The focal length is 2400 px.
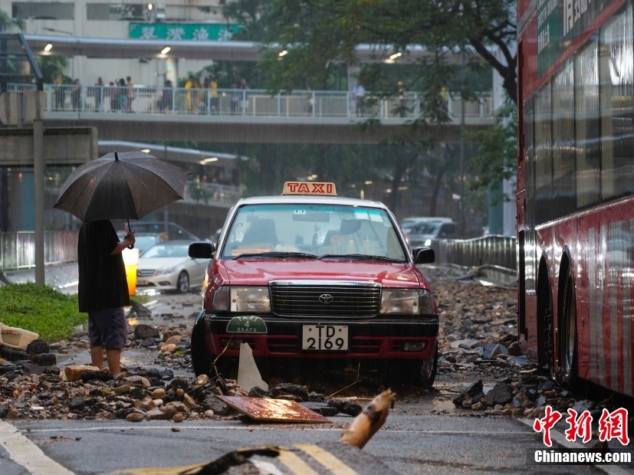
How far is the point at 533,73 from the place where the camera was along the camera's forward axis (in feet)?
72.0

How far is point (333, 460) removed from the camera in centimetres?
944

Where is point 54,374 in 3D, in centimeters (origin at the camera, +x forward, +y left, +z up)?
(1938, 212, -111)

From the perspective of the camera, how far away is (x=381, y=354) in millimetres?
18732

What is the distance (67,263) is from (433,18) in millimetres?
10623

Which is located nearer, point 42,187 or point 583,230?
point 583,230

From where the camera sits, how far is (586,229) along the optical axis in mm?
15830

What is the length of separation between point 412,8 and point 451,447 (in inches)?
1761

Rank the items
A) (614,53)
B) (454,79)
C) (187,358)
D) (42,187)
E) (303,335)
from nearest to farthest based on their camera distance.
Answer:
(614,53), (303,335), (187,358), (42,187), (454,79)

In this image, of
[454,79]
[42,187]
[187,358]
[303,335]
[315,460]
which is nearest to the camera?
[315,460]

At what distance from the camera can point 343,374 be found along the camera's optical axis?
19.5 metres

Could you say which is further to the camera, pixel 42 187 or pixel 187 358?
pixel 42 187

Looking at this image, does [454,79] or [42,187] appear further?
[454,79]

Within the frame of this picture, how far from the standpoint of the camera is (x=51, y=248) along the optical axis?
180ft

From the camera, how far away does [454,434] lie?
1432 centimetres

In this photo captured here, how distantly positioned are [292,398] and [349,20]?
4021cm

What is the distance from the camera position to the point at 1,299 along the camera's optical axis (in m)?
34.1

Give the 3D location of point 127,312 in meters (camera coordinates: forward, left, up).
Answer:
(40.01, 3.16, -1.26)

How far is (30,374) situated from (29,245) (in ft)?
103

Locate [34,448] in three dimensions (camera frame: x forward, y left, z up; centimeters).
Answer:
(1274, 150, -112)

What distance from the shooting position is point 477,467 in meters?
11.9

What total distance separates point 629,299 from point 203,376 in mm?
5740

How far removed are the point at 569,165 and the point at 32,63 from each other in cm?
3388
